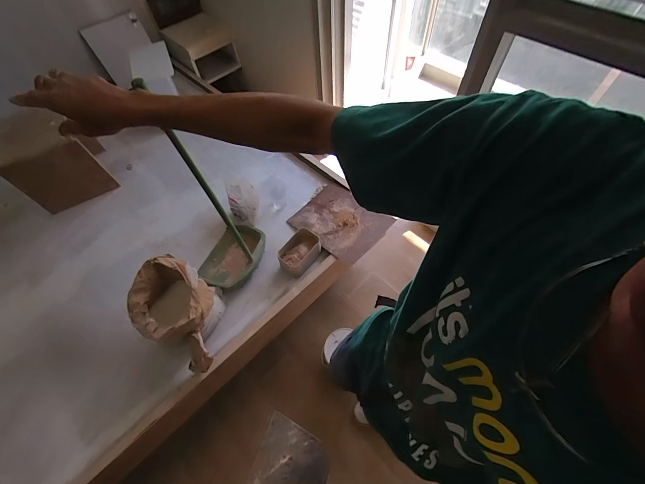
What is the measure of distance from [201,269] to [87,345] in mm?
601

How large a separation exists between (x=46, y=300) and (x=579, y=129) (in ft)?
6.30

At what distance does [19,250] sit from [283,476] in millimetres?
1861

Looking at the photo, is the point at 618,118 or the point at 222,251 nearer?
the point at 618,118

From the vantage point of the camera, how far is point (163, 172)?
147.2 centimetres

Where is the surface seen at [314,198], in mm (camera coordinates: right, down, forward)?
(-37, -209, 1447)

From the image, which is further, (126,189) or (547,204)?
(126,189)

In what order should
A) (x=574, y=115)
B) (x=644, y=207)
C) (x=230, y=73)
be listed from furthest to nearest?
(x=230, y=73) → (x=574, y=115) → (x=644, y=207)

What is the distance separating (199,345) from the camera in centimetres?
102.5

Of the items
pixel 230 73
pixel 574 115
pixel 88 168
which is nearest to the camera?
pixel 574 115

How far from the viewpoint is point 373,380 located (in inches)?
20.48

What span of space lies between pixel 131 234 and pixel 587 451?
1675mm

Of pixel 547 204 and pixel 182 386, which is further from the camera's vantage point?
pixel 182 386

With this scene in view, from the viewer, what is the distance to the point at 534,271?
0.20 metres

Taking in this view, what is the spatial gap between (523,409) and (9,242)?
2193mm

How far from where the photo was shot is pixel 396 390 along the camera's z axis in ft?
1.46

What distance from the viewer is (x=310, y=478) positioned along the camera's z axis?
394 mm

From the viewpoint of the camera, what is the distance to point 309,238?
1.23 m

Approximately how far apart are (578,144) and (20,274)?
2076 mm

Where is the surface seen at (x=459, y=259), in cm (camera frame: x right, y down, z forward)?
(11.9, 1.6, 26.0)

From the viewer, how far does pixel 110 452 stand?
94.7 cm

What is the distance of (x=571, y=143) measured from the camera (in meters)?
0.20

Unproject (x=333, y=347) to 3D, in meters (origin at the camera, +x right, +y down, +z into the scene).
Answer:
(0.044, 0.430, 1.217)
